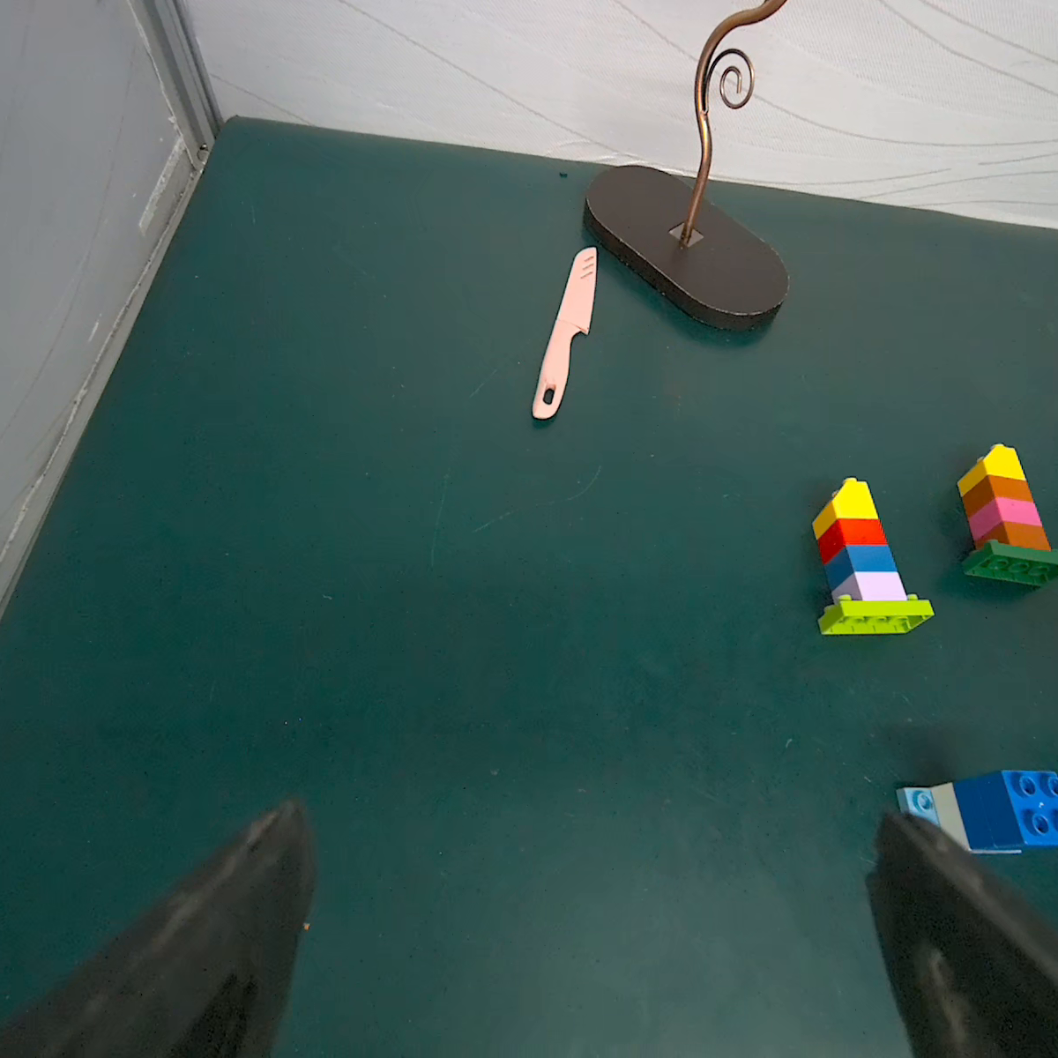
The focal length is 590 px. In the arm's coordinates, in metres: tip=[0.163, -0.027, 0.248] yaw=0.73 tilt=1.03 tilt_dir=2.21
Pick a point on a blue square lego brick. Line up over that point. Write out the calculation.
Blue square lego brick: at (1017, 813)
Where the gripper would land: (523, 887)
Gap right in the picture ≈ 0.241 m
Gap up in the picture ≈ 0.029 m
Picture right, in the arm's axes = (cos(yaw), sin(yaw)) = (cos(0.73), sin(0.73)) = (0.745, 0.667)
Picture up, in the arm's axes = (-sin(yaw), cos(yaw)) = (-0.667, 0.745)
Move = gap right · picture right + gap up · picture up = 0.241 · (0.745, 0.667) + 0.029 · (-0.667, 0.745) = (0.160, 0.182) m
Target = tip + move = (0.163, -0.027) + (0.160, 0.182) = (0.323, 0.155) m
Length of the move = √(0.160² + 0.182²) = 0.242 m
Lined up before the move (within 0.02 m)? 0.242 ≥ 0.02, so no
